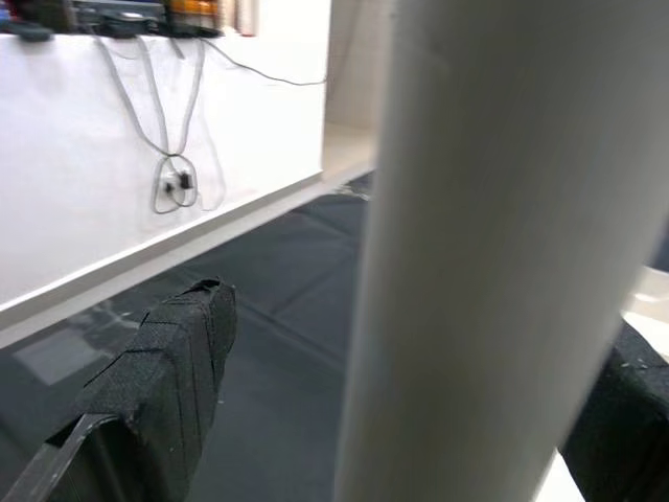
Query: Depth estimate for the surface at (595,396), please. Tell me briefly.
Result: Depth: 71 millimetres.
Query: i need the depth for the surface at (150,427)
Tell me briefly.
Result: Approximately 63 millimetres.
Query: what depth is the surface at (651,351) at
Tell me briefly.
Result: Somewhere near 71 millimetres.
Query: Need depth of the surface at (443,26) from the camera. Answer in a sentence.
Result: It's 67 millimetres away.
Query: Does the gap between the lens and the surface at (643,136) exceed 29 millimetres? Write 1 for yes and 0 for no.
Result: 1
Query: Estimate the true distance between the surface at (651,351) and the surface at (194,437). Tell me briefly.
Result: About 81 millimetres.
Query: How much distance lies between the surface at (443,26) and the surface at (150,427), point to point? Tell me briefly.
Result: Looks like 76 millimetres.
Query: distance from camera to the surface at (617,112)? Answer in a sentence.
Result: It's roughly 61 millimetres from the lens.
